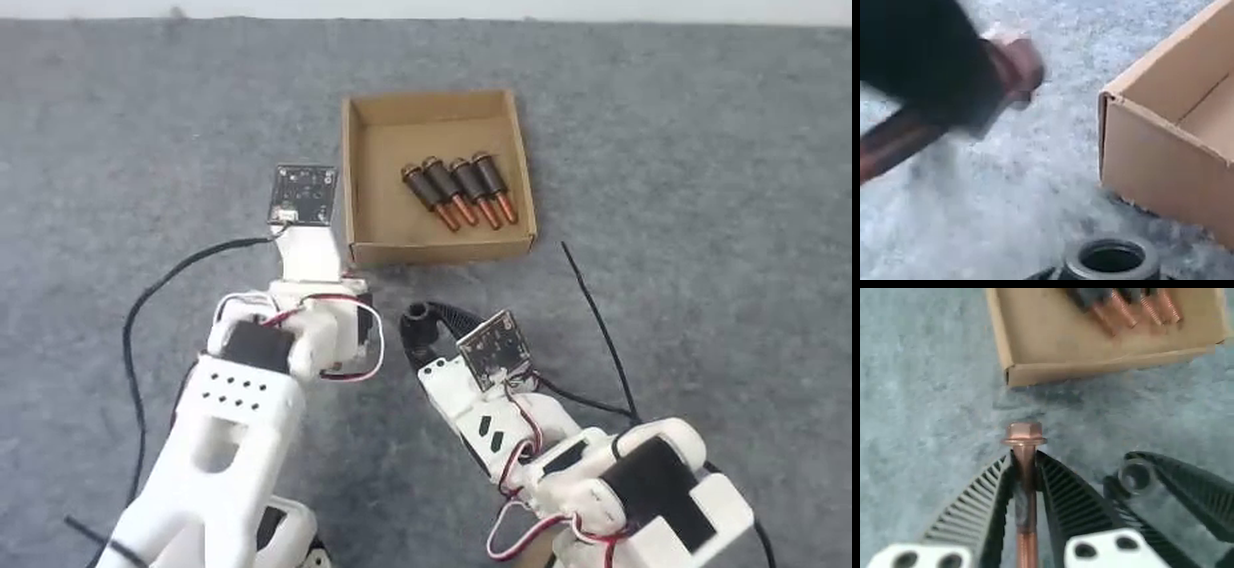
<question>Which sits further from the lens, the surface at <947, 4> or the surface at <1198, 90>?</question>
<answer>the surface at <1198, 90></answer>
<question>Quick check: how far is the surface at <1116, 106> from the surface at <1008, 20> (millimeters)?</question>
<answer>approximately 160 mm</answer>
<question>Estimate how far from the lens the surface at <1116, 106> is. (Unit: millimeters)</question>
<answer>approximately 190 mm</answer>
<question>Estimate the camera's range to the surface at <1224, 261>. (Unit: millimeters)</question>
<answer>approximately 187 mm</answer>
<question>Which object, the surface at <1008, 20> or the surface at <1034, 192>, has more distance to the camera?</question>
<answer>the surface at <1008, 20></answer>
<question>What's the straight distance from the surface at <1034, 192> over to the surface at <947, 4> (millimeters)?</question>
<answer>approximately 129 mm</answer>
